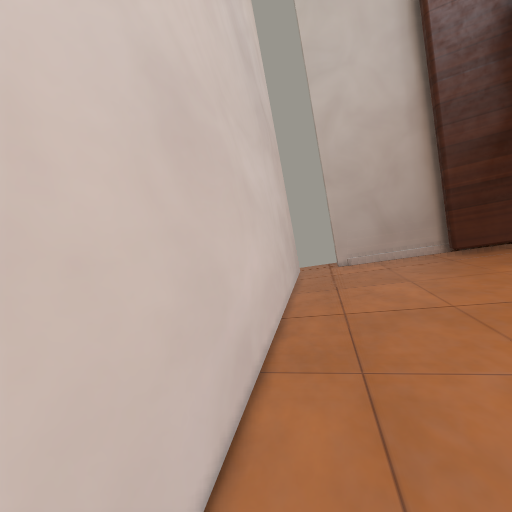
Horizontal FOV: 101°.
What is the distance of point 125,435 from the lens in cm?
19.3

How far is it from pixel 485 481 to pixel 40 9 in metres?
0.677

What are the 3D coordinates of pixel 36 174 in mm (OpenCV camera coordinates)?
(-171, -63, 162)

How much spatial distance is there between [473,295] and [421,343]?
0.404 m

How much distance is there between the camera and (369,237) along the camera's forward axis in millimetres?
1543

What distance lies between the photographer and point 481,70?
3.913 feet

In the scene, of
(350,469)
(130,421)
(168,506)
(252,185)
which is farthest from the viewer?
(252,185)

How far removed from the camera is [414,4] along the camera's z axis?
4.271 feet

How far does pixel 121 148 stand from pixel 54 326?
0.196 meters

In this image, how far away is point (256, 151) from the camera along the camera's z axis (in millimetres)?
911

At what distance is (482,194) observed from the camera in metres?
1.263

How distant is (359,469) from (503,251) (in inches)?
62.19

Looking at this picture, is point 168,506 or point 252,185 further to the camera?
point 252,185

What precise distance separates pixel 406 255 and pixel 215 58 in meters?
1.584

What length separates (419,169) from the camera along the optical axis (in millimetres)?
1404

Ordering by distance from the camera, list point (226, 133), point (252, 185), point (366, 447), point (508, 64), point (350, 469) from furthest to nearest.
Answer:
point (508, 64), point (252, 185), point (226, 133), point (366, 447), point (350, 469)

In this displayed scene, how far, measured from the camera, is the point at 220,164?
0.509 m

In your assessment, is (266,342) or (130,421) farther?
(266,342)

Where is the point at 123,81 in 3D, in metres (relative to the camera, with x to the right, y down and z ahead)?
(-0.166, -0.218, 0.260)

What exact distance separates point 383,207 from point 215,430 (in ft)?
5.400

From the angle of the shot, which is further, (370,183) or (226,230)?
(370,183)

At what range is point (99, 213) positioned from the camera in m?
0.204

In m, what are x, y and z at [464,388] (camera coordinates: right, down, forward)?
(0.377, 0.240, 0.377)
